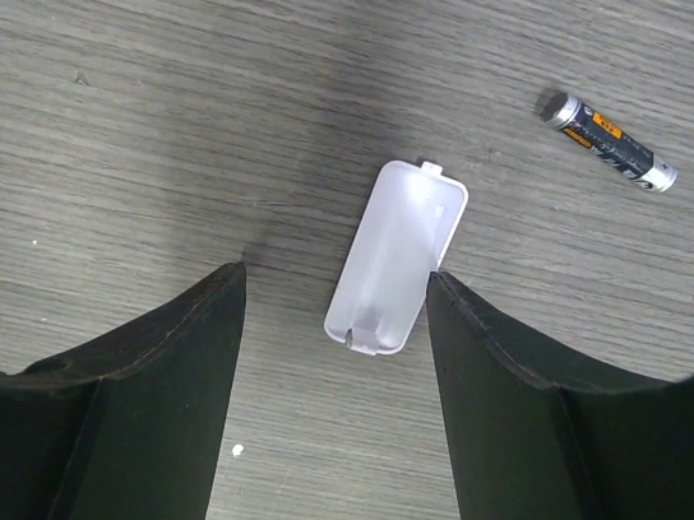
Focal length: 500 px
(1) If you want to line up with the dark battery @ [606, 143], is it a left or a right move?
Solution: Right
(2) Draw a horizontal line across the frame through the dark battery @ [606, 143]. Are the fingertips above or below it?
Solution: Below
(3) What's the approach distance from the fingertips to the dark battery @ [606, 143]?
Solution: 2.3 cm
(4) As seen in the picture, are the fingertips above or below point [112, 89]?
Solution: Below
